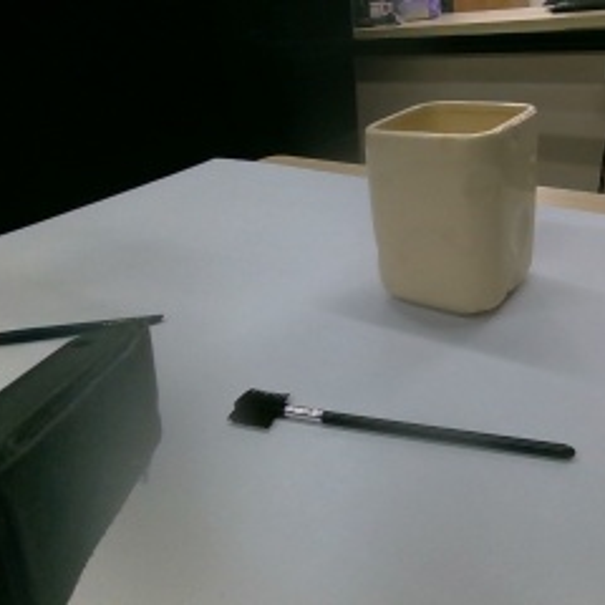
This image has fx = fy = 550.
Hey, how wide's the beige cup in cm? Round it. Tell me briefly. -> About 10 cm.
Guess the length of the beige cup. I need it in cm. Round it. Tell me briefly. -> It's about 13 cm long.
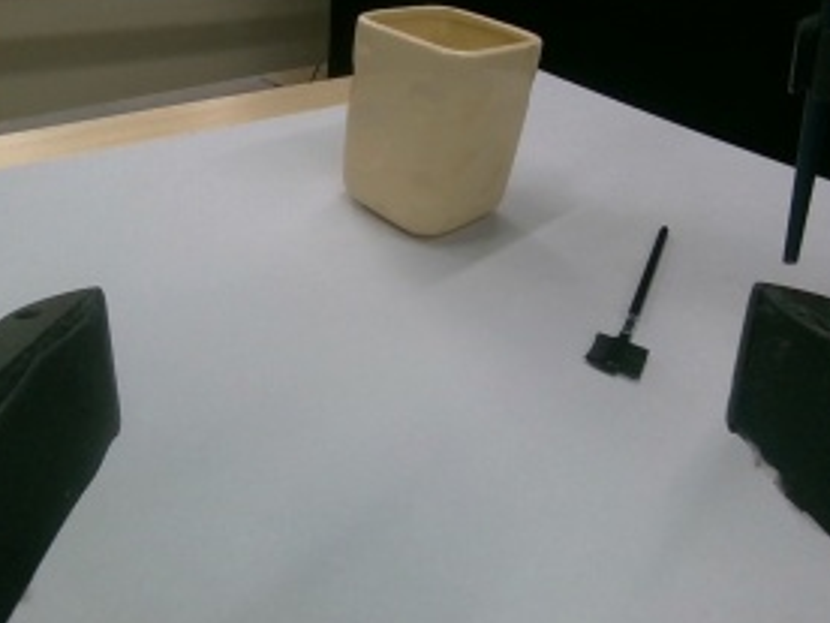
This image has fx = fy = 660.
Hey, how wide's the cream square cup in cm? Round it. Tell me briefly. -> About 10 cm.
Guess the length of the cream square cup. I need it in cm. Round it. Tell me briefly. -> It's about 14 cm long.
